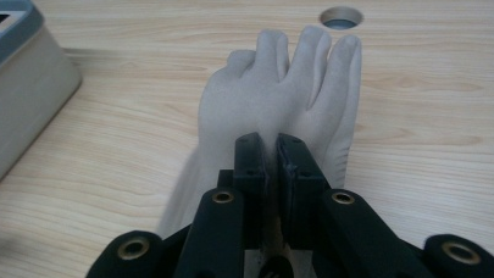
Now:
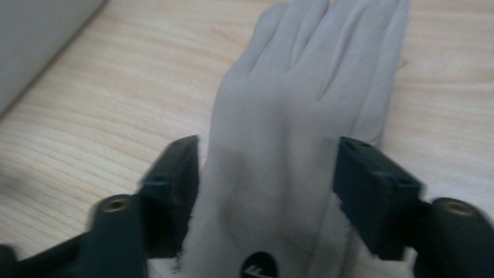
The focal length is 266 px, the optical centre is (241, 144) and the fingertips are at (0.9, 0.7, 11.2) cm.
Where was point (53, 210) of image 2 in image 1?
[43, 261]
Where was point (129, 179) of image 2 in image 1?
[108, 229]
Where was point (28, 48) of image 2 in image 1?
[17, 131]
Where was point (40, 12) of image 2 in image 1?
[28, 103]
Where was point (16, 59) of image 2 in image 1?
[7, 141]
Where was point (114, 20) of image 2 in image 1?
[86, 100]
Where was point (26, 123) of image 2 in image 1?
[15, 192]
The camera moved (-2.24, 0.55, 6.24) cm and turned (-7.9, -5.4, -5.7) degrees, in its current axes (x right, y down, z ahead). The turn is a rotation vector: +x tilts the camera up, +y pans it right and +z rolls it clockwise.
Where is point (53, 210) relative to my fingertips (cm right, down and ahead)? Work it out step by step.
In image 1: (43, 261)
Lens distortion: small
Corrected for the turn = (43, 261) rotated by (7.9, 5.4, 5.7) degrees = (79, 197)
Shift in x = 79 − 53 = 26 px
Pixels from centre = 79 − 241 = -162 px
Depth = (focal length × move right − pixels from centre × move ahead) / shift = (266 × (-2.24) − (-162) × 6.24) / 26 = (-595.84 − (-1010.88)) / 26 = 415.04 / 26 = 16.0 cm
Right of the camera ≈ -11.5 cm
Down from the camera ≈ 4.0 cm
Offset = (right, down, depth) − fingertips = (-11.5, 4.0, 16.0) − (0.9, 0.7, 11.2) = (-12.4, 3.3, 4.8) cm
Between the fingers? no
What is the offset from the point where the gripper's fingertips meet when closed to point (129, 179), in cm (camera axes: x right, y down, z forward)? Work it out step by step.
In image 1: (108, 229)
Lens distortion: small
Corrected for the turn = (108, 229) rotated by (7.9, 5.4, 5.7) degrees = (136, 176)
Shift in x = 136 − 129 = 7 px, too small to triangulate
Depth ≈ 15.9 cm
Right of the camera = (x − centre x) × depth / focal length = (129 − 241) × 15.9 / 266 = -6.7 cm
Down from the camera = (y − centre y) × depth / focal length = (179 − 144) × 15.9 / 266 = 2.1 cm
Offset = (right, down, depth) − fingertips = (-6.7, 2.1, 15.9) − (0.9, 0.7, 11.2) = (-7.6, 1.4, 4.7) cm
Between the fingers? no
